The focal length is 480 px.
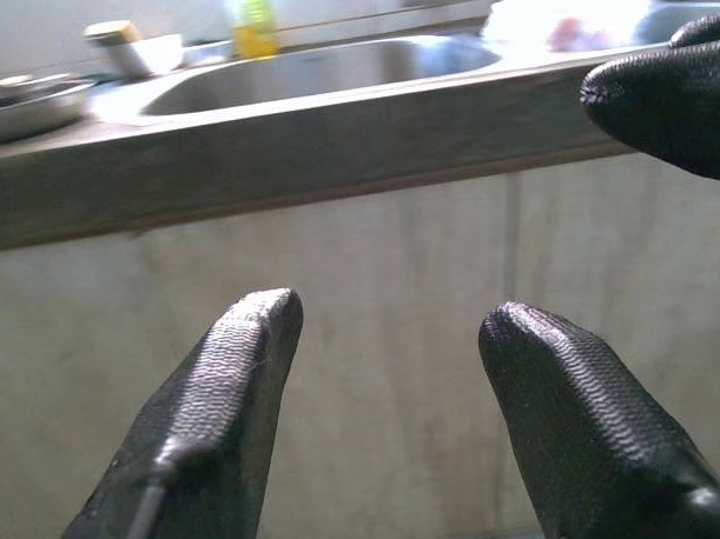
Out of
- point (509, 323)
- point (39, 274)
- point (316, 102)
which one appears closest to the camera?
point (509, 323)

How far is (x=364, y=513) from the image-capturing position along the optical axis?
0.761 metres

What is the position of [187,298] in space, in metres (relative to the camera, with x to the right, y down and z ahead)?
(-0.186, 0.031, 0.514)

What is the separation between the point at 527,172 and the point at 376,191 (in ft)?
0.488

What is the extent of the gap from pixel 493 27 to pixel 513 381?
0.639m

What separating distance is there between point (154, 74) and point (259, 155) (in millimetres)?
506

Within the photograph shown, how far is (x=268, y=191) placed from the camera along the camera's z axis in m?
0.439

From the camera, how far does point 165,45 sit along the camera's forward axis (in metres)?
0.786

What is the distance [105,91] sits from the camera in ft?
2.393

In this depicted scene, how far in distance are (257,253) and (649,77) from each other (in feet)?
1.300

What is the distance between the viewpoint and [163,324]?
0.532 meters

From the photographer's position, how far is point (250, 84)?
0.832 m

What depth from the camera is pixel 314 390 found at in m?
0.599

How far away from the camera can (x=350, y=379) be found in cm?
59.4

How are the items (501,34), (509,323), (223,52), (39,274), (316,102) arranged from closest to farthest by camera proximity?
(509,323) < (316,102) < (39,274) < (501,34) < (223,52)

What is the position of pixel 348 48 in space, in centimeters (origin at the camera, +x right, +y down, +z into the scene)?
(-2.2, -39.1, 83.9)

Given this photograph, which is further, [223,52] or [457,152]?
[223,52]

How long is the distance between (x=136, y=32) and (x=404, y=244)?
0.696m

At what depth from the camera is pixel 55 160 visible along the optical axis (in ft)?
1.350

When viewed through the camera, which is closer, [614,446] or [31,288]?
[614,446]

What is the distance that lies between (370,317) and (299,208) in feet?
0.508

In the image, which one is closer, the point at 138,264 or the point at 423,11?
the point at 138,264

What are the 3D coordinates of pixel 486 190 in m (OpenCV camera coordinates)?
(0.124, -0.078, 0.471)
